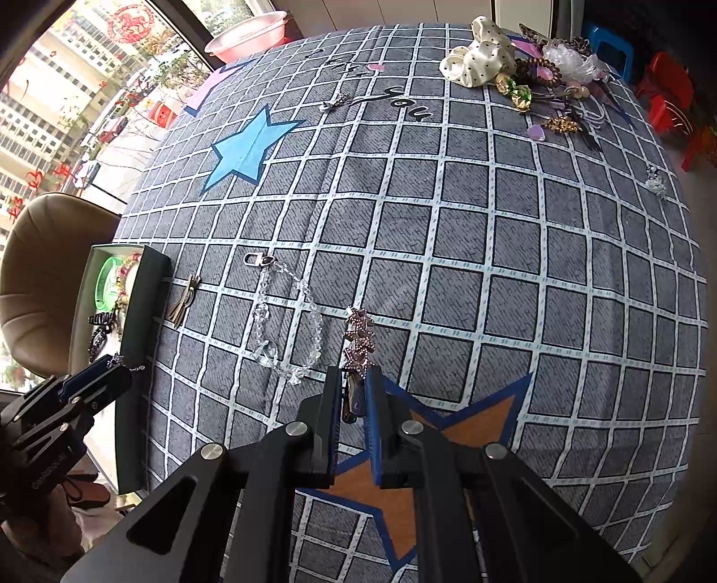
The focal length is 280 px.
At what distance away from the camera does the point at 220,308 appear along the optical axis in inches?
8.20

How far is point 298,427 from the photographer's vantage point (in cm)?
7.5

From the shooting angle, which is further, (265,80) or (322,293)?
(265,80)

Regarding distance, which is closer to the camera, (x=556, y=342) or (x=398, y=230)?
(x=556, y=342)

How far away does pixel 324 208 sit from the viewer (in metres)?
0.197

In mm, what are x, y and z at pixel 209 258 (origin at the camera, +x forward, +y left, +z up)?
(225, 129, 43)

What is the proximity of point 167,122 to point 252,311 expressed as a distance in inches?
50.26

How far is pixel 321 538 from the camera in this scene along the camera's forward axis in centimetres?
14.7

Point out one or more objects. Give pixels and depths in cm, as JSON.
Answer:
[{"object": "pink star hair clip", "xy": [357, 337], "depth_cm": 13.1}]

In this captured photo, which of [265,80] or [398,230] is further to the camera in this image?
[265,80]

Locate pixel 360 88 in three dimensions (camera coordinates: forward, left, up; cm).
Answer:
(22.2, -1.0, 22.8)

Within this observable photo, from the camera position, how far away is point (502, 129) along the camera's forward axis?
17.1cm

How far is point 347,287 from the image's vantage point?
0.181 metres

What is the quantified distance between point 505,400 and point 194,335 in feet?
0.790

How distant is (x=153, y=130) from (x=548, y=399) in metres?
1.427

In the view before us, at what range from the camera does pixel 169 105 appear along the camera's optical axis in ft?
2.558

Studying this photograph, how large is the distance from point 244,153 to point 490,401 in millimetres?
311

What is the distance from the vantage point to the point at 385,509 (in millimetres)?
142
